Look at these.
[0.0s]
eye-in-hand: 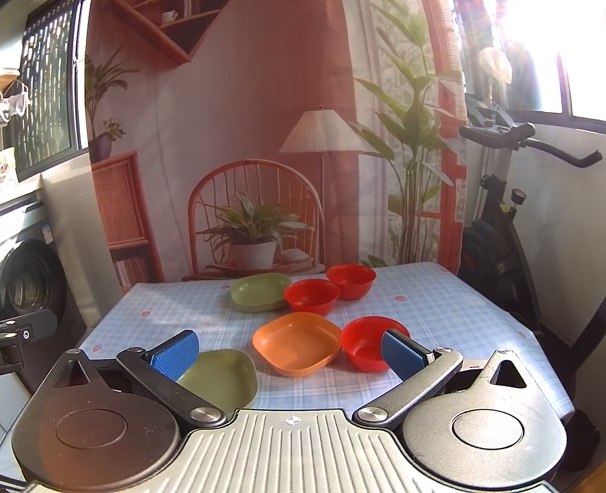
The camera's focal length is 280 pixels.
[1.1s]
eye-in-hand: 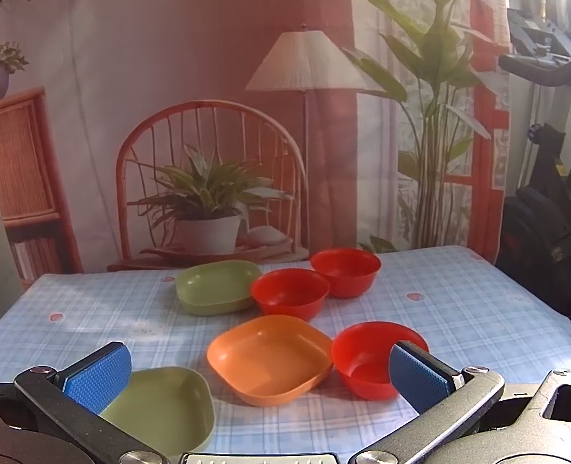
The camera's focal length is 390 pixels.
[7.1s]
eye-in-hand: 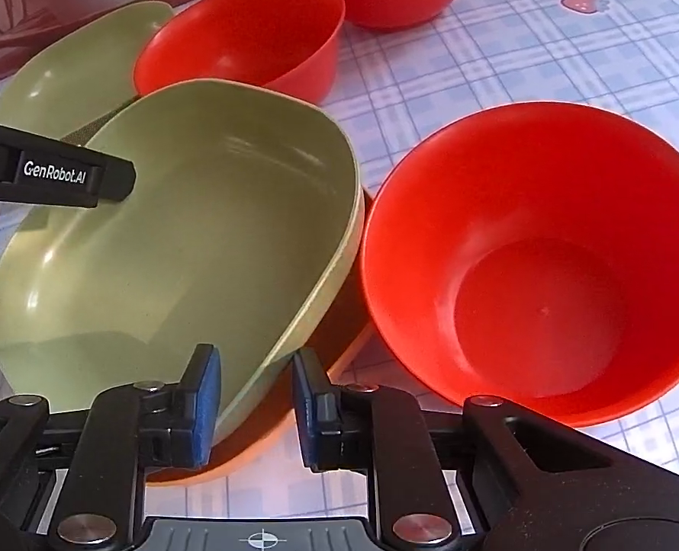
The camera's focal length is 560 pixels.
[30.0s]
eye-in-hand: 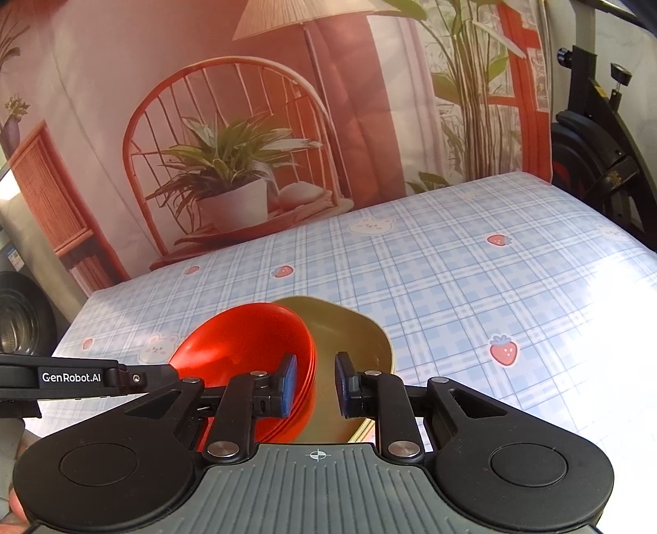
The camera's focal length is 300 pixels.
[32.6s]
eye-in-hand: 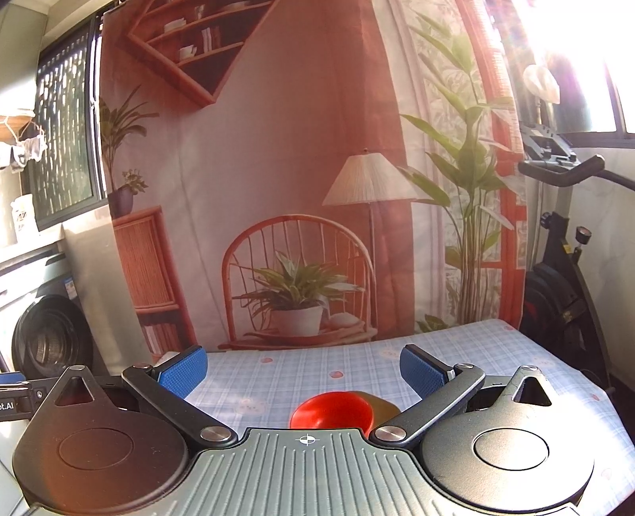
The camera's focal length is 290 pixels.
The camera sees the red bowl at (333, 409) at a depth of 42.6 cm.
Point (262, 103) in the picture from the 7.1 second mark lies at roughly 17.9 cm from the camera.
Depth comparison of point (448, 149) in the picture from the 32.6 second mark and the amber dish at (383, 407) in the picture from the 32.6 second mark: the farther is point (448, 149) in the picture from the 32.6 second mark.
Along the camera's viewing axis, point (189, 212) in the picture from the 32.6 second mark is 73.8 cm out.
